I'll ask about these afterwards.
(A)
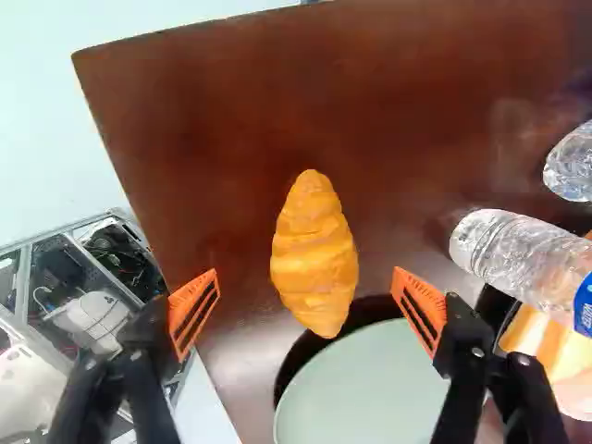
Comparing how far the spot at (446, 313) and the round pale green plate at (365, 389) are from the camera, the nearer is the spot at (446, 313).
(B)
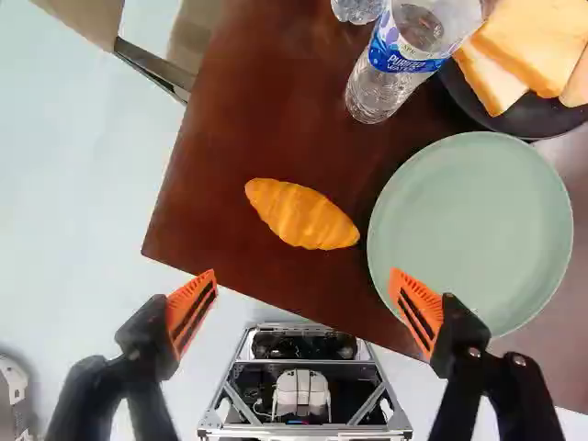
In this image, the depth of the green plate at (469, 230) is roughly 278 mm.
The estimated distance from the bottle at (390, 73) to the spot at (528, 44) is 193 mm.
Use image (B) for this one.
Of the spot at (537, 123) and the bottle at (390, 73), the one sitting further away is the spot at (537, 123).
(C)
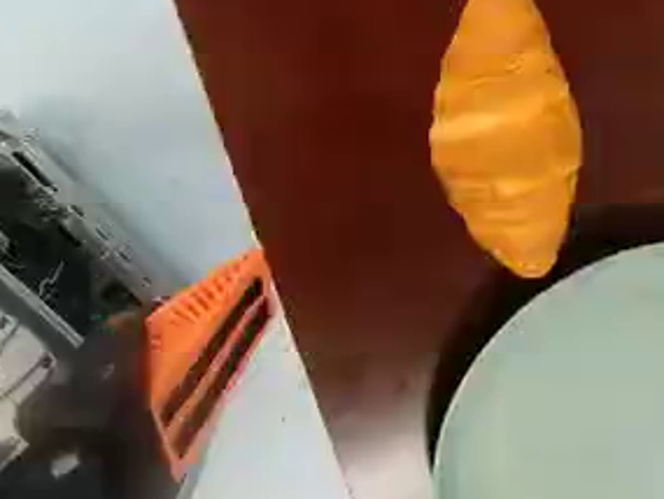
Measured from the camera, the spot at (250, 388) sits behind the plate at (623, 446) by 907 mm.
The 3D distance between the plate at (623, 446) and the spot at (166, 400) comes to 295 mm.
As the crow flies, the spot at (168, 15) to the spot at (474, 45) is 859 mm.
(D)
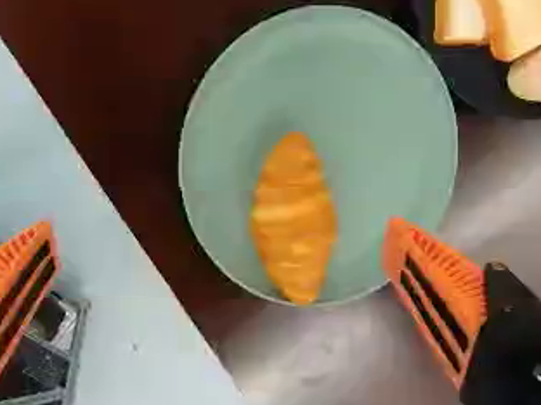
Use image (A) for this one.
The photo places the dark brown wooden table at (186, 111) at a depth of 155 mm.
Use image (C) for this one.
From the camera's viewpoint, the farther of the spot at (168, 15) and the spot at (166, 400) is the spot at (168, 15).
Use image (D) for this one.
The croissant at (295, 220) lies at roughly 335 mm from the camera.
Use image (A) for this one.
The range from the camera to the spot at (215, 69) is 150 mm.
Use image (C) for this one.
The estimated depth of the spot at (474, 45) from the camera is 225 mm.
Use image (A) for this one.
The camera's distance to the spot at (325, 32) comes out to 153 mm.
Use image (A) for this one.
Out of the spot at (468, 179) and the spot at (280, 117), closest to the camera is the spot at (280, 117).
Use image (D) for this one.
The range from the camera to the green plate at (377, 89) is 378 mm.
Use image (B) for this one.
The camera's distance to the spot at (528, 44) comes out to 221 mm.
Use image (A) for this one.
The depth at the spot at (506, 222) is 176 mm.
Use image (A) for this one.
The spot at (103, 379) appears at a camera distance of 99 mm.
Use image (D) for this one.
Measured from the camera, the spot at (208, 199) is 345 mm away.
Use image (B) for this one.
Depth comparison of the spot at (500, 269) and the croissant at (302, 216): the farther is the spot at (500, 269).
